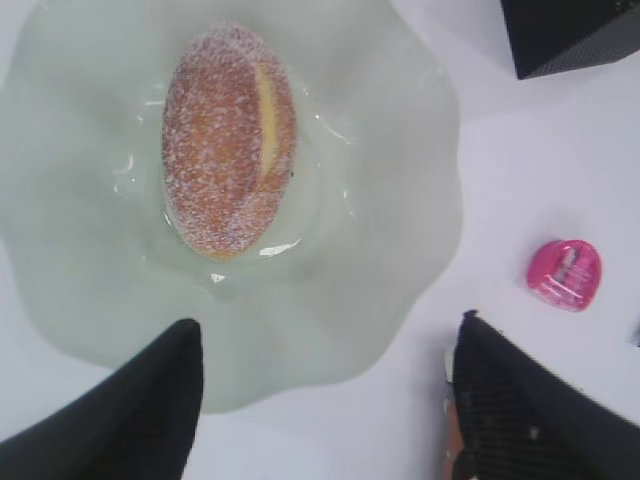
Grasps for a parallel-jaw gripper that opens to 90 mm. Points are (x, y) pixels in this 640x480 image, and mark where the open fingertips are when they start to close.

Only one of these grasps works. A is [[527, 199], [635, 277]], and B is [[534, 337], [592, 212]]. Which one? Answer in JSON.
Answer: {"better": "B", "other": "slips"}

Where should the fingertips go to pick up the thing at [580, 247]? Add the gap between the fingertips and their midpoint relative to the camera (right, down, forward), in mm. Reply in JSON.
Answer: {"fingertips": [[512, 253], [608, 293]], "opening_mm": 65, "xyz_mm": [141, 29, 290]}

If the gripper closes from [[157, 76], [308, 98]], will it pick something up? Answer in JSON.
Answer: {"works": true}

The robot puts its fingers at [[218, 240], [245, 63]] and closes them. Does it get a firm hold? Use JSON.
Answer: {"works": false, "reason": "too_narrow"}

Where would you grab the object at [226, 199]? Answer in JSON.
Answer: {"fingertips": [[141, 142], [316, 148]]}

